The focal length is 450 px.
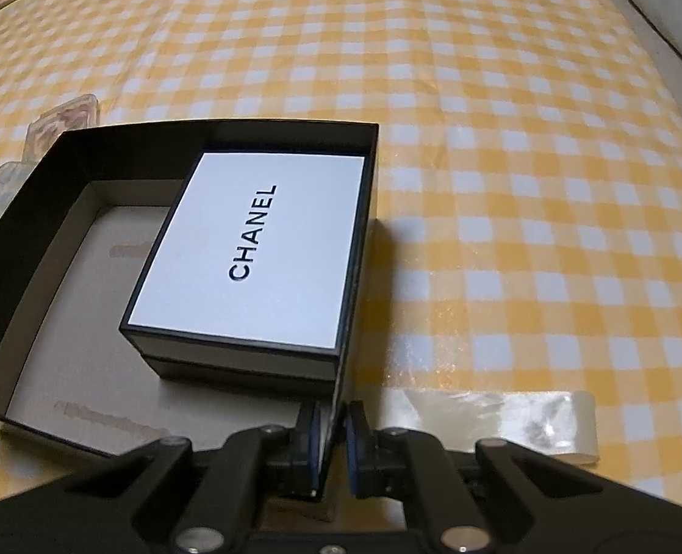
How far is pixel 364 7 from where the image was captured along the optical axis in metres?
0.401

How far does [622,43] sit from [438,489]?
0.519 meters

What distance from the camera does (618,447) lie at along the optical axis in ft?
0.590

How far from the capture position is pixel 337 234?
0.196 metres

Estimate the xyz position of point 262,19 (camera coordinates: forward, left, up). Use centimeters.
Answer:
(40.1, 7.8, 26.1)

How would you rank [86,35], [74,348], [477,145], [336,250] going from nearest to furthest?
[336,250]
[74,348]
[477,145]
[86,35]

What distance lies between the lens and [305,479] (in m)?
0.088

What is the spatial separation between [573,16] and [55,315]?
56.3cm

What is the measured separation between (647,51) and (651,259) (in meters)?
0.318

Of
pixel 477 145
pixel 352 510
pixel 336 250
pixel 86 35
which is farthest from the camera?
pixel 86 35

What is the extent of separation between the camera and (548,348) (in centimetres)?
21.3

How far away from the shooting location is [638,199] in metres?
0.266

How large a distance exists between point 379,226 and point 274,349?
0.391 ft

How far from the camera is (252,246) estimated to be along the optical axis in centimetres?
19.5

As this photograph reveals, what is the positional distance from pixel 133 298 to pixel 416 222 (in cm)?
16.1

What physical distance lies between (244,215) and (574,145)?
0.797 feet

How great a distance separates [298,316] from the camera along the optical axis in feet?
0.572

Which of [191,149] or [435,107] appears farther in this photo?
[435,107]

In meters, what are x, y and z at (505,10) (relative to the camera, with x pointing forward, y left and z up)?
(0.399, -0.173, 0.283)

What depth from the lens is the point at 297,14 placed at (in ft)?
1.314

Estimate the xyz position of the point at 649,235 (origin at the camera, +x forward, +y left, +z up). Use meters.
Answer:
(0.250, -0.204, 0.030)

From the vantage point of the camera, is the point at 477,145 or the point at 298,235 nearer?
the point at 298,235

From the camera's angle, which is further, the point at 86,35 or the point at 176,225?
the point at 86,35
